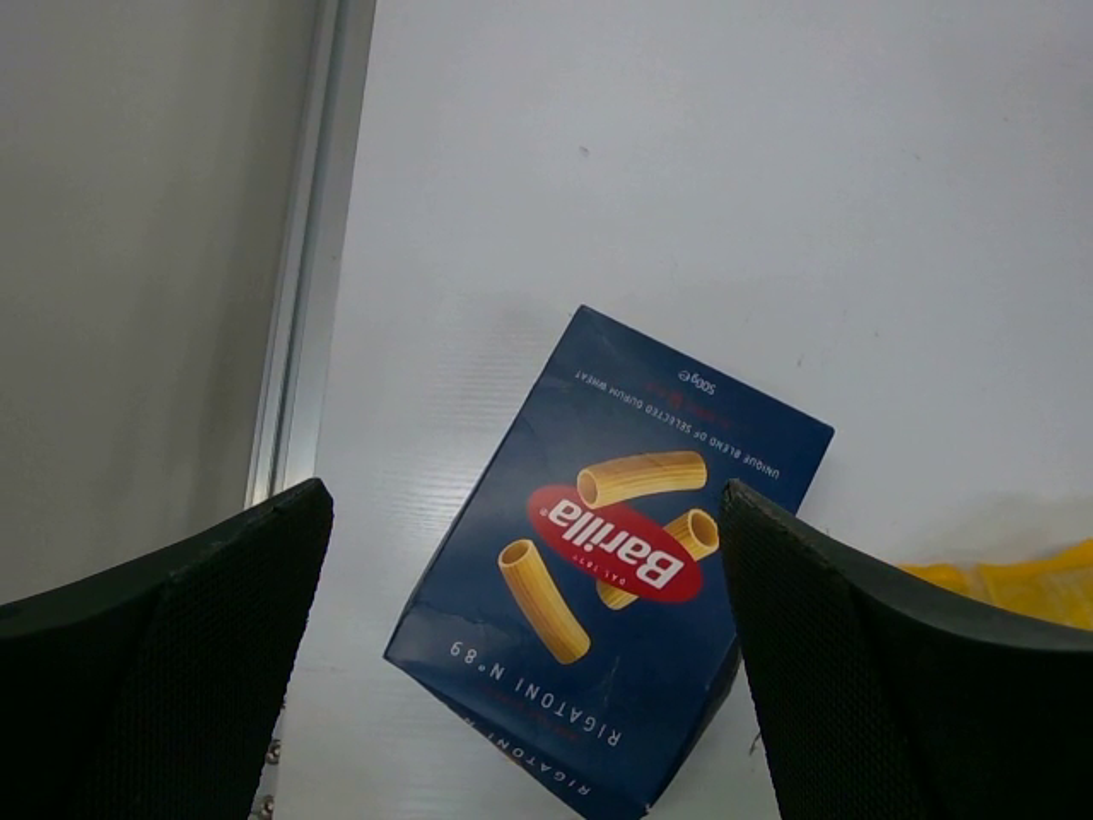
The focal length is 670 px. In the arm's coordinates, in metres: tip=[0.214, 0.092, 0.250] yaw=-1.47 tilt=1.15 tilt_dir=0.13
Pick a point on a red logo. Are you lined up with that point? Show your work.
Red logo: at (612, 542)
Spot straight below the gripper: (557, 547)
Error right in the picture ~ 0.024 m
Error up in the picture ~ 0.003 m
Picture right, in the arm's axes = (cos(yaw), sin(yaw)) = (cos(-1.47), sin(-1.47)) = (0.101, -0.995)
Picture up, in the arm's axes = (-sin(yaw), cos(yaw)) = (0.995, 0.101)
Move = error right * picture right + error up * picture up = 0.024 * (0.101, -0.995) + 0.003 * (0.995, 0.101) = (0.005, -0.024) m
Goal = tip + move = (0.214, 0.092) + (0.005, -0.024) = (0.219, 0.068) m
Length of the move = sqrt(0.005**2 + (-0.024)**2) = 0.025 m
Lined up (within 0.02 m)? 0.025 >= 0.02, so no
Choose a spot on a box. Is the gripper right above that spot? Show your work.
Box: at (567, 619)
Spot straight below the gripper: (557, 547)
Error right in the picture ~ 0.005 m
Error up in the picture ~ -0.032 m
Picture right, in the arm's axes = (cos(yaw), sin(yaw)) = (cos(-1.47), sin(-1.47)) = (0.101, -0.995)
Picture up, in the arm's axes = (-sin(yaw), cos(yaw)) = (0.995, 0.101)
Move = error right * picture right + error up * picture up = 0.005 * (0.101, -0.995) + (-0.032) * (0.995, 0.101) = (-0.031, -0.008) m
Goal = tip + move = (0.214, 0.092) + (-0.031, -0.008) = (0.183, 0.084) m
Length of the move = sqrt((-0.031)**2 + (-0.008)**2) = 0.032 m
Lined up (within 0.02 m)? 0.032 >= 0.02, so no
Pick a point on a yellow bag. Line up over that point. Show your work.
Yellow bag: at (1052, 588)
Spot straight below the gripper: (557, 547)
Error right in the picture ~ 0.237 m
Error up in the picture ~ -0.017 m
Picture right, in the arm's axes = (cos(yaw), sin(yaw)) = (cos(-1.47), sin(-1.47)) = (0.101, -0.995)
Picture up, in the arm's axes = (-sin(yaw), cos(yaw)) = (0.995, 0.101)
Move = error right * picture right + error up * picture up = 0.237 * (0.101, -0.995) + (-0.017) * (0.995, 0.101) = (0.007, -0.238) m
Goal = tip + move = (0.214, 0.092) + (0.007, -0.238) = (0.221, -0.146) m
Length of the move = sqrt(0.007**2 + (-0.238)**2) = 0.238 m
Lined up to begin with (within 0.02 m)? 0.238 >= 0.02, so no
